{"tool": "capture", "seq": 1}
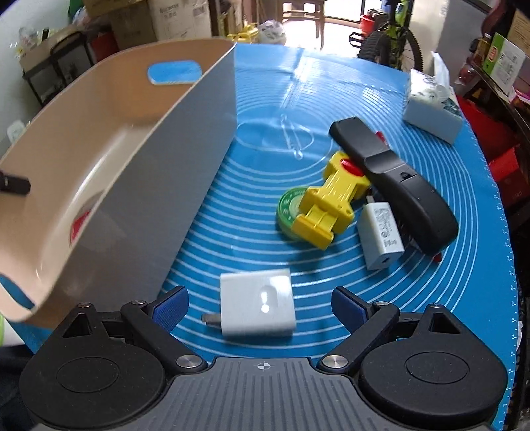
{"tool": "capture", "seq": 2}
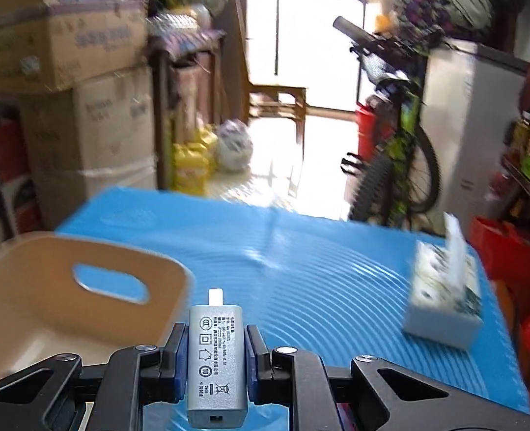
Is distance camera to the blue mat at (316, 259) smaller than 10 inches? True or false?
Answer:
false
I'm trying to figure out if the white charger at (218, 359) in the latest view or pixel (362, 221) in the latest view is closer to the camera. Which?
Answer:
the white charger at (218, 359) in the latest view
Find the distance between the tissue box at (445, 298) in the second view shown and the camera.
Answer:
about 14.5 inches
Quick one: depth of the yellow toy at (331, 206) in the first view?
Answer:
about 7.1 inches
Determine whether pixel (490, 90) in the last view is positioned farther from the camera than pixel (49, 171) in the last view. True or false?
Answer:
true
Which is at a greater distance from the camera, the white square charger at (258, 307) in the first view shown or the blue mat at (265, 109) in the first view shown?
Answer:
the blue mat
